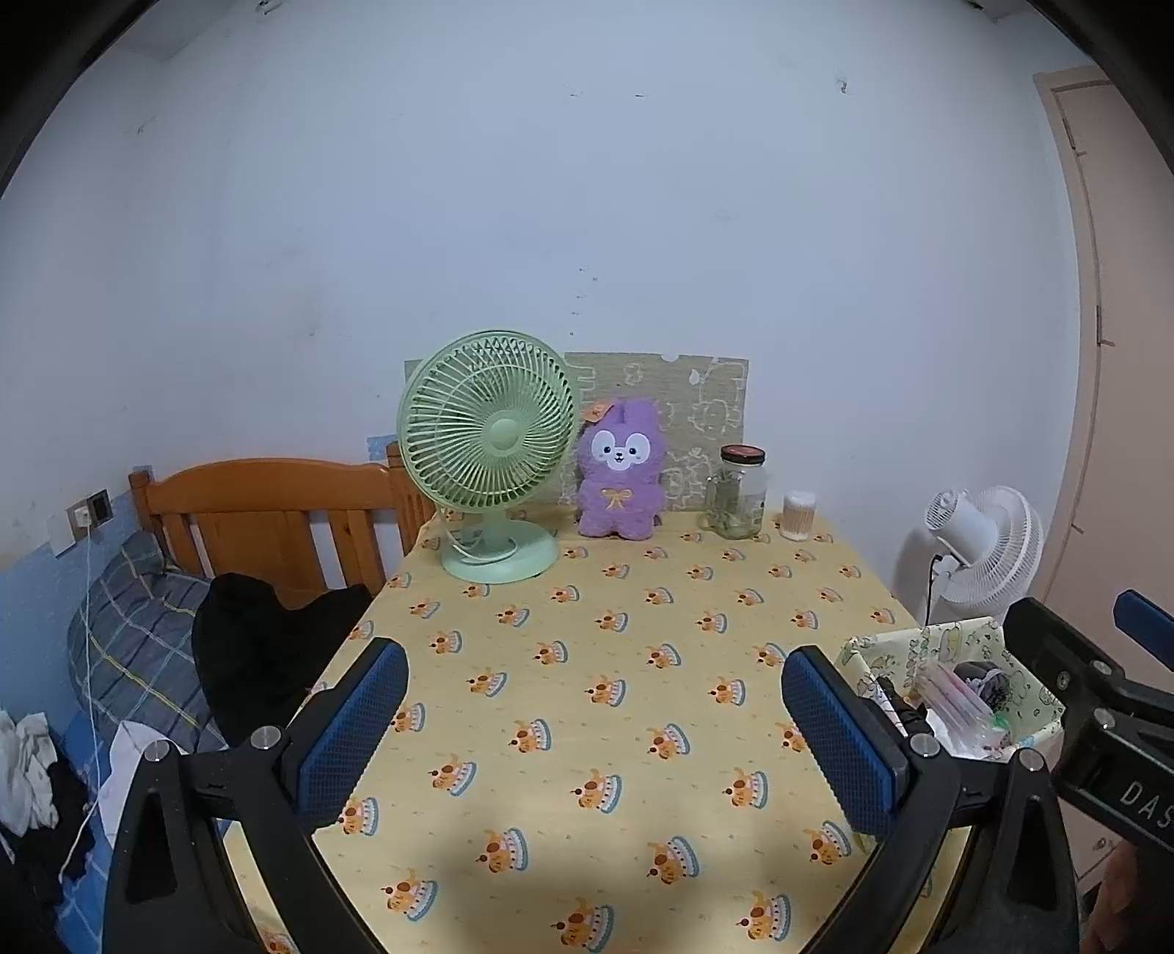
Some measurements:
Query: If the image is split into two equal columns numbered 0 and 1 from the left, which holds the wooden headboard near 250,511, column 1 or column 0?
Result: column 0
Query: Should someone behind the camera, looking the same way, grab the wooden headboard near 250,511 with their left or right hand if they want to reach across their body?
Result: right
